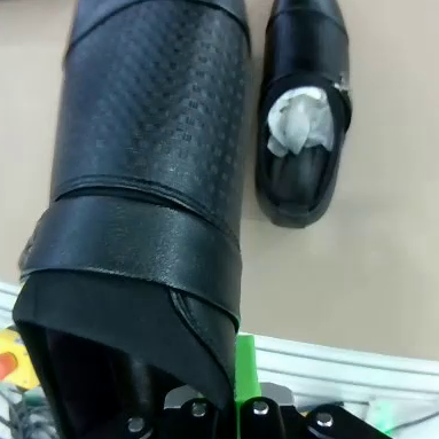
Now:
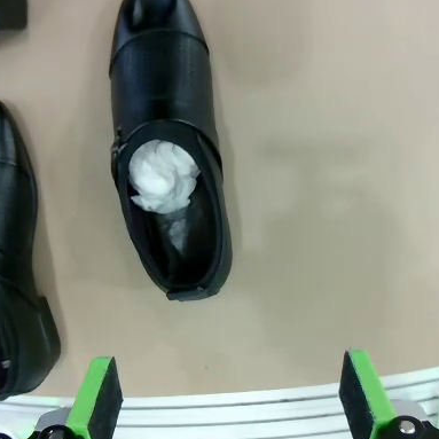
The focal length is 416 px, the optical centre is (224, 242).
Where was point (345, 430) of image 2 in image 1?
hidden
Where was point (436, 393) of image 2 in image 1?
[366, 399]
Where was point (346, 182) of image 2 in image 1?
hidden
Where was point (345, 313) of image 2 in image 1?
[289, 274]
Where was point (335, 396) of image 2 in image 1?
[272, 370]
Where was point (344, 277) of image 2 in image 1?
[295, 242]
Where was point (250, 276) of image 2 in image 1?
hidden
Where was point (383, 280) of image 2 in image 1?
[329, 254]
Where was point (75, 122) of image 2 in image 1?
hidden
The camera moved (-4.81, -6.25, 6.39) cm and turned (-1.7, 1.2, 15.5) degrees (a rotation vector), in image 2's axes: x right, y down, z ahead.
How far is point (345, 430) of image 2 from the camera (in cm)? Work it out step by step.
Match in image 1: hidden, so can't triangulate
Depth by eye ≈ 53.4 cm
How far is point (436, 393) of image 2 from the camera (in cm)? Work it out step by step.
Match in image 1: (366, 399)
Lens distortion: too large to triangulate
Depth by eye ≈ 51.5 cm
